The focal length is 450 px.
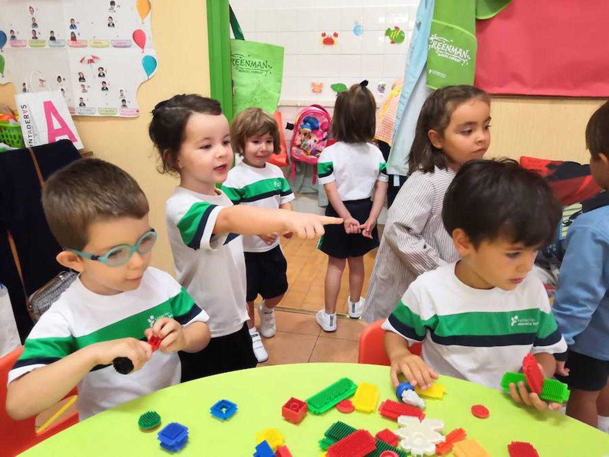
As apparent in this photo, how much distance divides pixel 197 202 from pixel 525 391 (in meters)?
0.84

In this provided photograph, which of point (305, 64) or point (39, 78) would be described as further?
point (305, 64)

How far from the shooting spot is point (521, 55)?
7.24 ft

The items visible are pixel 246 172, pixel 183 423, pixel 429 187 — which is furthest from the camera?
pixel 246 172

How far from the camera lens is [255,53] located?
2.28 meters

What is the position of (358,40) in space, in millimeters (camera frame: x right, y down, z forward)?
(449, -1572, 3789)

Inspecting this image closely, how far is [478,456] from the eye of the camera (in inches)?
28.7

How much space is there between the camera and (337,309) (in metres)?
2.75

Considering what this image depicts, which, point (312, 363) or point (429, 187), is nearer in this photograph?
point (312, 363)

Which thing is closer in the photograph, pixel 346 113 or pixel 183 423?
pixel 183 423

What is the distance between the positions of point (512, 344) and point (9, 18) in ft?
9.46

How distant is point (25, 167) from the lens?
2162 mm

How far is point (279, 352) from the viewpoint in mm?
2289

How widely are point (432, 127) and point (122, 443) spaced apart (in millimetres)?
1204

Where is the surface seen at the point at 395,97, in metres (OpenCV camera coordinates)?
(0.65, -0.94, 3.23)

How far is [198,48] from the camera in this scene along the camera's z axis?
2244mm

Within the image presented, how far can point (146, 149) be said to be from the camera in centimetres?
253

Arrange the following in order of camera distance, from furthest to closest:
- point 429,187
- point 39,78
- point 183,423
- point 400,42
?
point 400,42 → point 39,78 → point 429,187 → point 183,423

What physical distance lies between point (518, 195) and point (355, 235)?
1.54m

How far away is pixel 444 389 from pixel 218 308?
0.71 m

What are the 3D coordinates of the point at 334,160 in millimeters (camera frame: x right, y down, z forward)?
(149, -340, 2266)

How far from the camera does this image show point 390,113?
127 inches

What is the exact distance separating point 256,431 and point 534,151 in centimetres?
217
